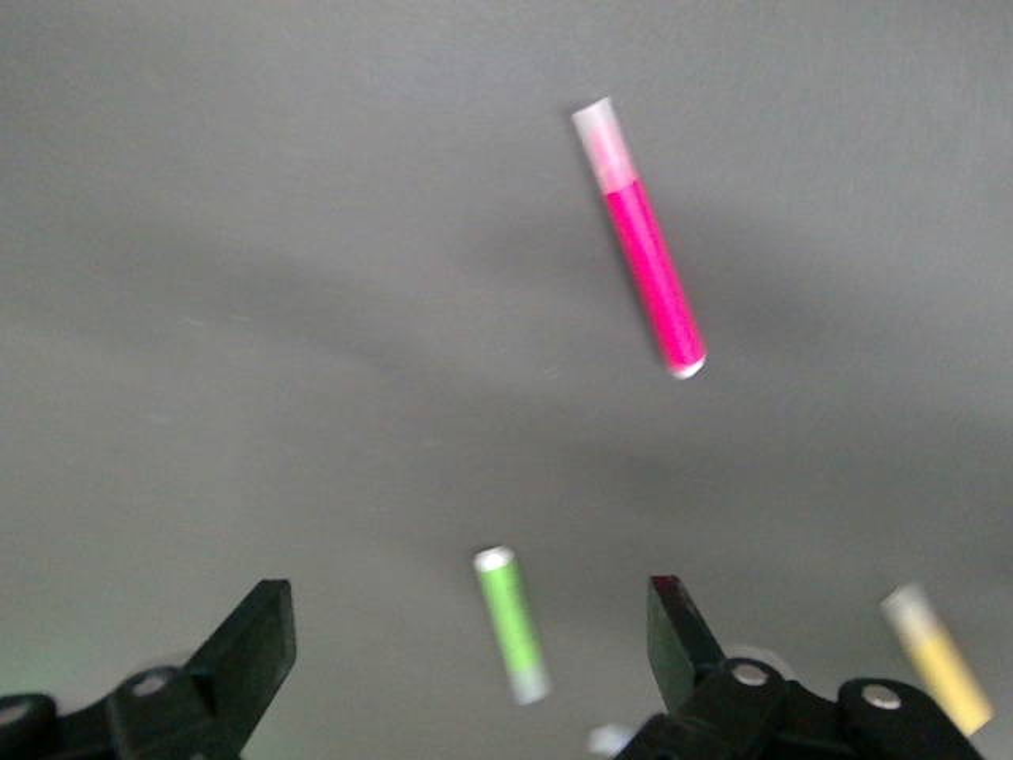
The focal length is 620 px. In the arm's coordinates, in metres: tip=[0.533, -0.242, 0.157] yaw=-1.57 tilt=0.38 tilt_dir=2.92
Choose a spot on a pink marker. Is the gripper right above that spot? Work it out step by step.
Pink marker: pixel (638, 230)
Where the gripper would land: (519, 359)
Offset right in the picture ≈ 0.055 m
Offset up in the picture ≈ 0.069 m
Picture right, in the arm's axes = (cos(yaw), sin(yaw)) = (cos(-1.57), sin(-1.57)) = (0.001, -1.000)
Picture up, in the arm's axes = (-sin(yaw), cos(yaw)) = (1.000, 0.001)
Move = offset right × picture right + offset up × picture up = 0.055 × (0.001, -1.000) + 0.069 × (1.000, 0.001) = (0.069, -0.055) m
Target = tip + move = (0.533, -0.242) + (0.069, -0.055) = (0.602, -0.297) m
Distance to move = √(0.069² + (-0.055)²) = 0.088 m
Lined up (within 0.02 m)? 0.088 ≥ 0.02, so no
